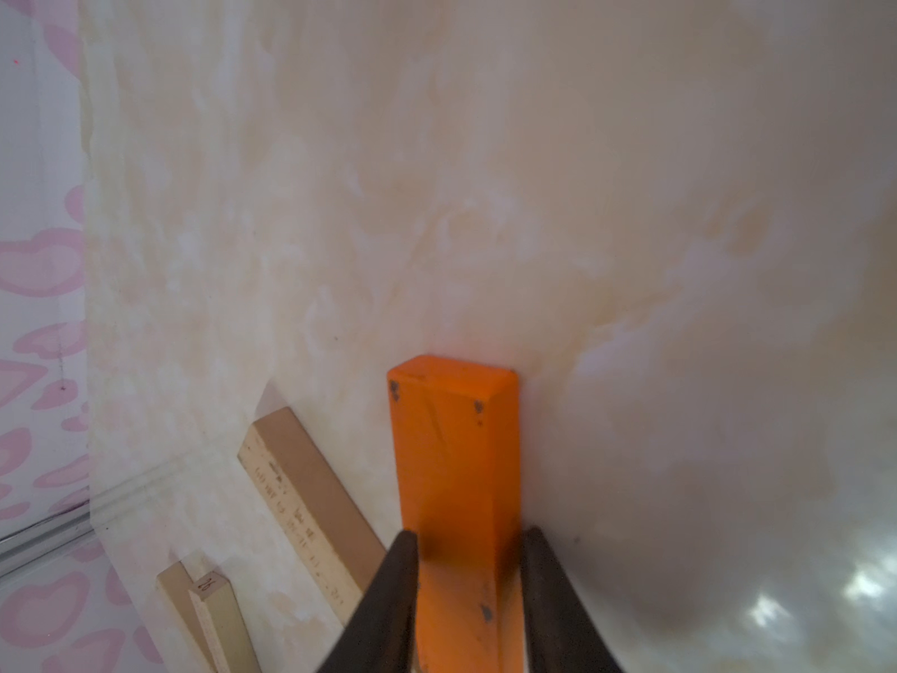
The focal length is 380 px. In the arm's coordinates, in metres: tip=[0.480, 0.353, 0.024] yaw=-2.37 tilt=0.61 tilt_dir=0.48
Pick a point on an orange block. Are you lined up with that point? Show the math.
Orange block: at (456, 466)
Spot straight below the gripper: (466, 552)
Gap right in the picture ~ 0.000 m
Gap up in the picture ~ 0.026 m
Picture right, in the arm's axes = (cos(yaw), sin(yaw)) = (cos(-2.37), sin(-2.37)) = (-0.717, -0.697)
Picture up, in the arm's axes = (-sin(yaw), cos(yaw)) = (0.697, -0.717)
Move = gap right * picture right + gap up * picture up = 0.000 * (-0.717, -0.697) + 0.026 * (0.697, -0.717) = (0.018, -0.019) m
Target = tip + move = (0.480, 0.353) + (0.018, -0.019) = (0.498, 0.334) m
Distance to move = sqrt(0.018**2 + (-0.019)**2) = 0.026 m
Lined up (within 0.02 m)? 0.026 >= 0.02, so no
